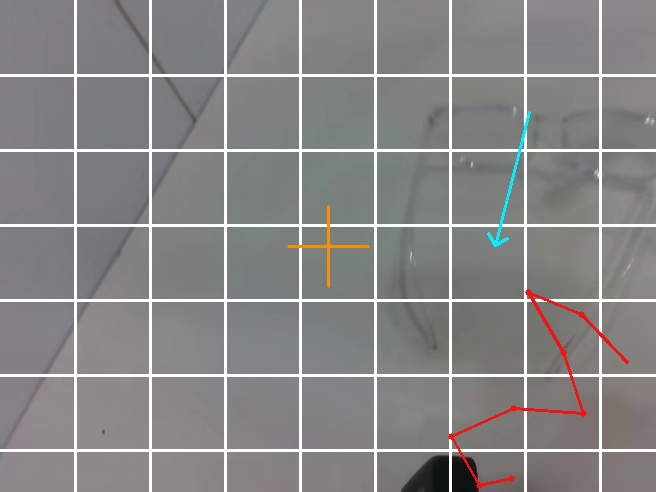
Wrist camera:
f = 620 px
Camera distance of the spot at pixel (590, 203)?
Approx. 373 mm.
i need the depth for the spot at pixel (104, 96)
Approx. 451 mm.
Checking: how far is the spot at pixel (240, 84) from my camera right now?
Approx. 560 mm.
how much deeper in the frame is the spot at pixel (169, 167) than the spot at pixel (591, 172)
Approx. 134 mm.
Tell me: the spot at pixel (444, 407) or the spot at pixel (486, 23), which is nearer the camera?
The spot at pixel (444, 407).
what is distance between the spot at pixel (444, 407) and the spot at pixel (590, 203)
Approx. 152 mm.
